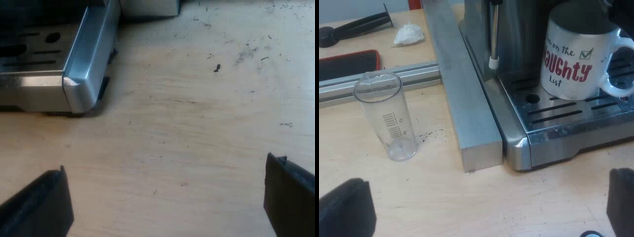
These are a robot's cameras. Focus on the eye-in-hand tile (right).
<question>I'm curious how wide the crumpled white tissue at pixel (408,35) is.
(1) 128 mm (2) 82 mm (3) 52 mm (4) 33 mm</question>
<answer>3</answer>
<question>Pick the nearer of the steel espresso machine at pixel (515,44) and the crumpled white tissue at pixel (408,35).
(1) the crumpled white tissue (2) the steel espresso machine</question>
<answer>2</answer>
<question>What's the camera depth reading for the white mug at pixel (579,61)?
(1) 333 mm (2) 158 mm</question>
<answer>1</answer>
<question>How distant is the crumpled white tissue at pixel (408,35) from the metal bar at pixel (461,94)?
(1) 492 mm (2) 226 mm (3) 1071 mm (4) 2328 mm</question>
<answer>2</answer>
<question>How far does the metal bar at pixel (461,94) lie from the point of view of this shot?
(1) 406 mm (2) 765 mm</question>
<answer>1</answer>
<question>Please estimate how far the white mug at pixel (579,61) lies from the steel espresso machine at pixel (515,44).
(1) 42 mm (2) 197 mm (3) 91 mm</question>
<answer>3</answer>
